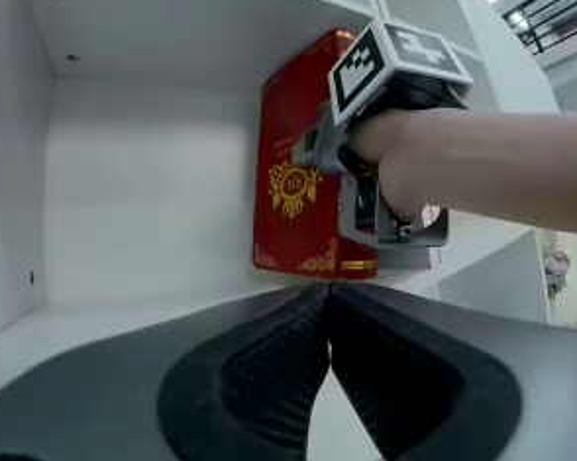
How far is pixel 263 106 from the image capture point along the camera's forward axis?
41.4 centimetres

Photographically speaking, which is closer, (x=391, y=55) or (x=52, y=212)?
(x=391, y=55)

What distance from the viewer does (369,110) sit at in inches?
7.42

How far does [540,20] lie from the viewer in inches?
118.65

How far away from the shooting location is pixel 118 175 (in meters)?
0.373

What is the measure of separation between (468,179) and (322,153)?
11.1cm

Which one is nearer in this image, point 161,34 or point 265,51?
point 161,34

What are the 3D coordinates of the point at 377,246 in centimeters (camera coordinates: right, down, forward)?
(6.1, 1.2, 20.2)

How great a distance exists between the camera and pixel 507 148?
0.411 ft

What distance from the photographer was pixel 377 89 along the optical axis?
0.548ft

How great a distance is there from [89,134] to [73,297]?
21.1 centimetres

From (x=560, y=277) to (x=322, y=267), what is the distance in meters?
0.866

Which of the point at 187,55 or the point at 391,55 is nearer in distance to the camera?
the point at 391,55

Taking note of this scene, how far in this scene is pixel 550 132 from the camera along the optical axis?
11.3 centimetres

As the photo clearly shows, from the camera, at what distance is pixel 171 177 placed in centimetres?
40.3

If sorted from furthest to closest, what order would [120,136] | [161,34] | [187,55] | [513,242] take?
[513,242]
[120,136]
[187,55]
[161,34]

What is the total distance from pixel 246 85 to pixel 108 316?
15.12 inches

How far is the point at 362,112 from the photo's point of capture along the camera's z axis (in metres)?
0.189

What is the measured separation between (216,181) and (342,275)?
0.780ft

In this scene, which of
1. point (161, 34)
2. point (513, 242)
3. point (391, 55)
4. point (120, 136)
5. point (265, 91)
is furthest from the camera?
point (513, 242)

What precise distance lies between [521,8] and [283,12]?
5752mm

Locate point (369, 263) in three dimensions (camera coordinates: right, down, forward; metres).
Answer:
(0.080, 0.035, 0.296)

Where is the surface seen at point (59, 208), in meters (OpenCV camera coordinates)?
(-0.292, -0.012, 0.340)
